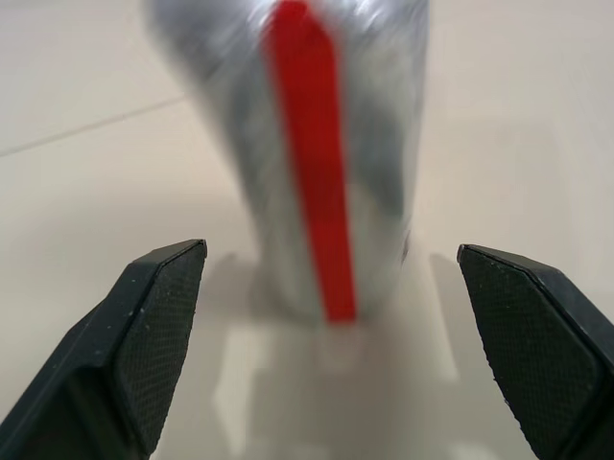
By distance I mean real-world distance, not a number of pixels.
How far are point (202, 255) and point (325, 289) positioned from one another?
0.035 metres

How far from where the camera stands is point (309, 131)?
6.5 centimetres

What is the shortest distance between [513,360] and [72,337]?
8.2cm

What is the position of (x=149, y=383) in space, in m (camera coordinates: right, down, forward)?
(-0.028, 0.027, 0.067)

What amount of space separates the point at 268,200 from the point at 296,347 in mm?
56

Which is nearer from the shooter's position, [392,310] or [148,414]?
[148,414]

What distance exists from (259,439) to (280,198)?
0.231 feet

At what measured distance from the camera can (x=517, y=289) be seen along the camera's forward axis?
76mm

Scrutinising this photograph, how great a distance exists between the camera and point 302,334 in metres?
0.121

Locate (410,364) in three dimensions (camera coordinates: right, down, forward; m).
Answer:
(0.030, 0.038, 0.109)

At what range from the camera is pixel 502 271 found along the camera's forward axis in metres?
0.083

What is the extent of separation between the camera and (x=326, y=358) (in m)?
0.114

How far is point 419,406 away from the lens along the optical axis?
0.330ft

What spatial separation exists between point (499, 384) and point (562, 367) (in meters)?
0.019

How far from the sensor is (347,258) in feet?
0.315

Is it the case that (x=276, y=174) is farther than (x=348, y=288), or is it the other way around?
(x=348, y=288)

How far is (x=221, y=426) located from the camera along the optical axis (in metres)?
0.109

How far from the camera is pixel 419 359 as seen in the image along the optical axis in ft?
0.358

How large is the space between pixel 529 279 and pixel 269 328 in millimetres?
79

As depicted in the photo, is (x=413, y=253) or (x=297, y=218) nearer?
(x=297, y=218)

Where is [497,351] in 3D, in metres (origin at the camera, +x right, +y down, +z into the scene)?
(0.042, 0.026, 0.082)
